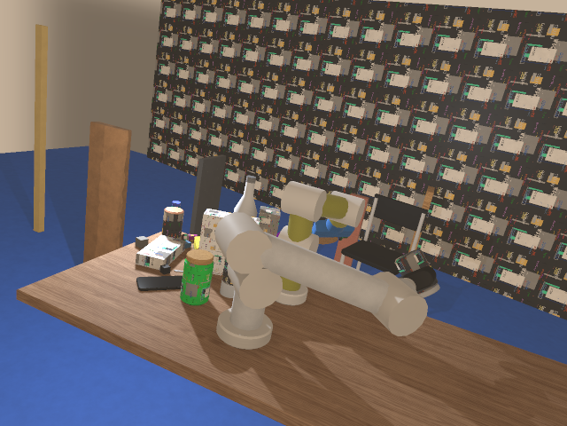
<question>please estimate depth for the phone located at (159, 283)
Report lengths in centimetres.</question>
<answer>approx. 116.5 cm</answer>
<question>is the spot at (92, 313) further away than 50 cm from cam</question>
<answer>yes</answer>
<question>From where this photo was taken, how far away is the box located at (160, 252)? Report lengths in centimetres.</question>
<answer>approx. 128.8 cm</answer>
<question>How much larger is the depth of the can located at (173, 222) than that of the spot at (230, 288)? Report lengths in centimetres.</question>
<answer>approx. 24.0 cm</answer>
